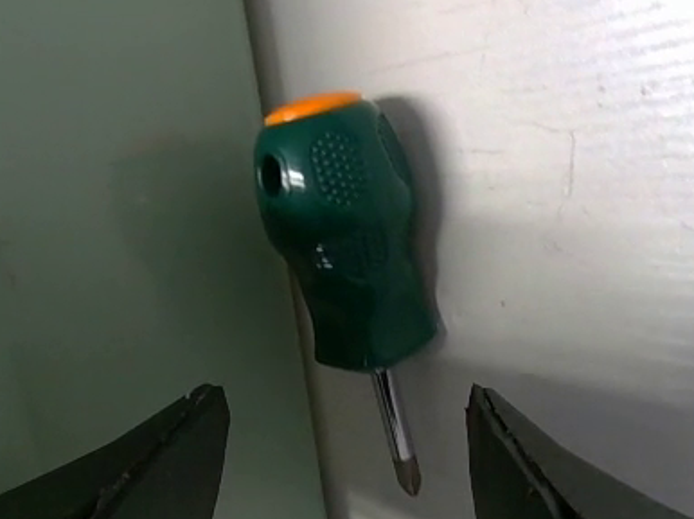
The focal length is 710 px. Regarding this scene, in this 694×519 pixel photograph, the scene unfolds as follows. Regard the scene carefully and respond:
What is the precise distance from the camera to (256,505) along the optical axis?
0.613ft

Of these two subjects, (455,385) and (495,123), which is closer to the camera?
(495,123)

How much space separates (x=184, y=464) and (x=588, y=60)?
10.0 cm

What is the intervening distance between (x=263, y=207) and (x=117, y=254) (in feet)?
0.112

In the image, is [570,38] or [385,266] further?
[385,266]

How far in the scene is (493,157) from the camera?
145 mm

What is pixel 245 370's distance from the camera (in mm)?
186

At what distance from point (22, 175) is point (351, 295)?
0.232ft

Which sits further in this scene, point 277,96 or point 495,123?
point 277,96

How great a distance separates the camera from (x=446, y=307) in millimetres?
163

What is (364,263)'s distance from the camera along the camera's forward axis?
153 millimetres

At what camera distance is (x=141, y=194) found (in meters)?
0.164

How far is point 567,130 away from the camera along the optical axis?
0.131 metres

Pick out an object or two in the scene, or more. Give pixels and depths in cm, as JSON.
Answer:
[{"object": "stubby screwdriver", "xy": [346, 254], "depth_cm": 15.1}, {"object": "mint wall", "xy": [17, 101], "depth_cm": 14.4}]

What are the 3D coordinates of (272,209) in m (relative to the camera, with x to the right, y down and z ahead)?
(-0.016, -0.010, 0.154)

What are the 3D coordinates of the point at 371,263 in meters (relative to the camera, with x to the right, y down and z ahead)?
(0.005, 0.001, 0.153)

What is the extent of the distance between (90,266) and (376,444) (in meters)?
0.089

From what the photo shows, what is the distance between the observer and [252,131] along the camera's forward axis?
7.42 inches
